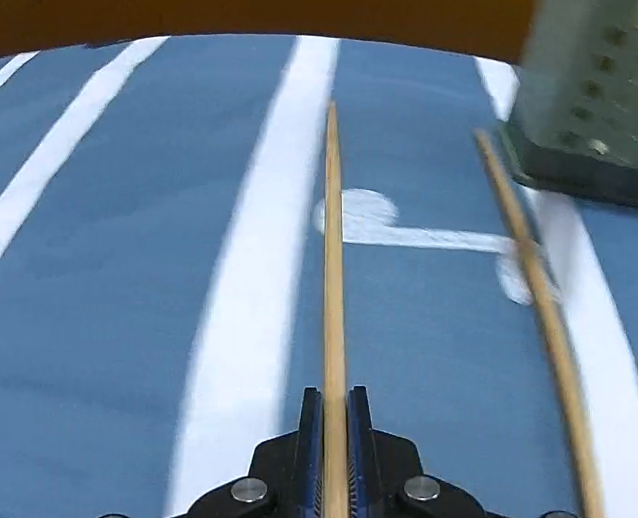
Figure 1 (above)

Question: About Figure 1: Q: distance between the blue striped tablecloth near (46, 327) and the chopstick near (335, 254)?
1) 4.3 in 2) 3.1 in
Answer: 1

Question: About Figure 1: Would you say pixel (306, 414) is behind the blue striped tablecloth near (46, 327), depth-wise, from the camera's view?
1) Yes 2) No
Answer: 2

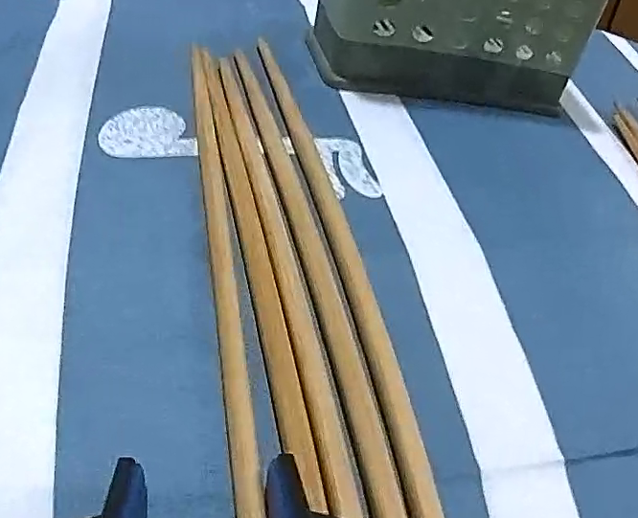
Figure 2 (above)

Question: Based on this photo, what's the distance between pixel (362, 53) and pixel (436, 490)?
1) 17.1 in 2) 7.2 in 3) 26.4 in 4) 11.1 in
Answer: 2

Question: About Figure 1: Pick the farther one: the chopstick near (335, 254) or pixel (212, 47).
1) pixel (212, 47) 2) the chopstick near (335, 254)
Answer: 1

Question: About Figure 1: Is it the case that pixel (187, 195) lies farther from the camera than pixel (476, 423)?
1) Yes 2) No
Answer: 1

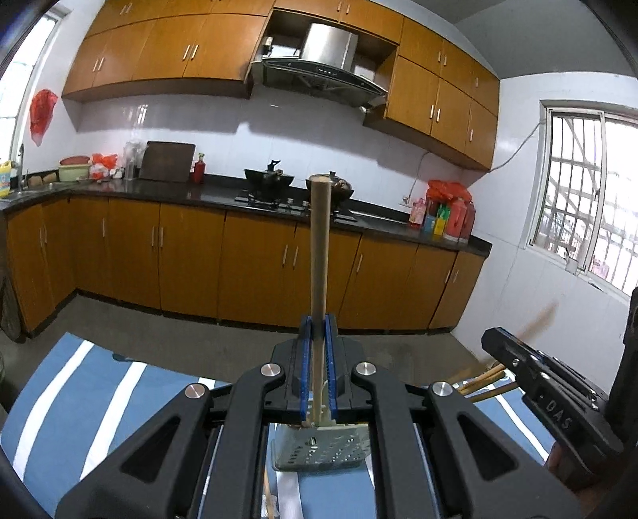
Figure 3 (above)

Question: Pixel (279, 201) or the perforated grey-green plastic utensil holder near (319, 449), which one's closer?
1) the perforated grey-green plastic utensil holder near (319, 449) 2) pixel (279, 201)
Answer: 1

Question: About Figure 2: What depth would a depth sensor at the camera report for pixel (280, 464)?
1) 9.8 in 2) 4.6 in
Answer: 2

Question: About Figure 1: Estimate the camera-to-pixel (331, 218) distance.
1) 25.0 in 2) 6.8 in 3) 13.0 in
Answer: 2

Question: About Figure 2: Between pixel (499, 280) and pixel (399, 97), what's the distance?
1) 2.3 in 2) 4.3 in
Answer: 2

